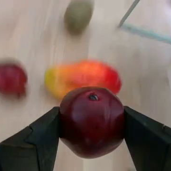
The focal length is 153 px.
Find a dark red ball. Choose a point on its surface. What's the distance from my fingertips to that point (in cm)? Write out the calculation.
Where the fingertips would meet: pixel (89, 111), depth ≈ 10.9 cm
Dark red ball: pixel (91, 120), depth ≈ 9.1 cm
Forward = object depth - fingertip depth = 9.1 - 10.9 = -1.8 cm
Right of the fingertips ≈ 0.0 cm
Down from the fingertips ≈ 0.2 cm
Straight-line distance = √(forward² + right² + down²) = √((-1.8)² + 0.0² + 0.2²) = 1.8 cm
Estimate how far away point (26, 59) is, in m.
0.261
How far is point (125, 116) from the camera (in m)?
0.094
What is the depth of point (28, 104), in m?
0.230
